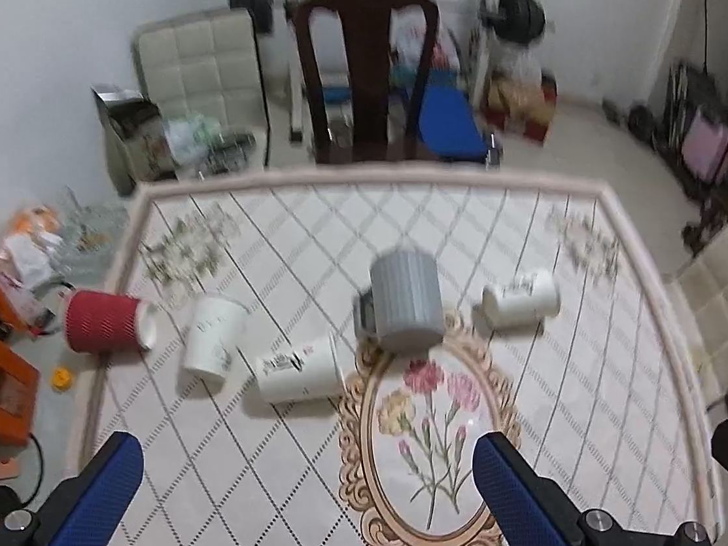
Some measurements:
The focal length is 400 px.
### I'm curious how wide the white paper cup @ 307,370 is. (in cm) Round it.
My estimate is 6 cm.

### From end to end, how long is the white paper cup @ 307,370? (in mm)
around 89 mm

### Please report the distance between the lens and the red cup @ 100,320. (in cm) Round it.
Roughly 45 cm.

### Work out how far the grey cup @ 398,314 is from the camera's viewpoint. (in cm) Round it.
About 43 cm from the camera.

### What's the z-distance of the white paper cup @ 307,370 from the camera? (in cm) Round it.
Roughly 41 cm.

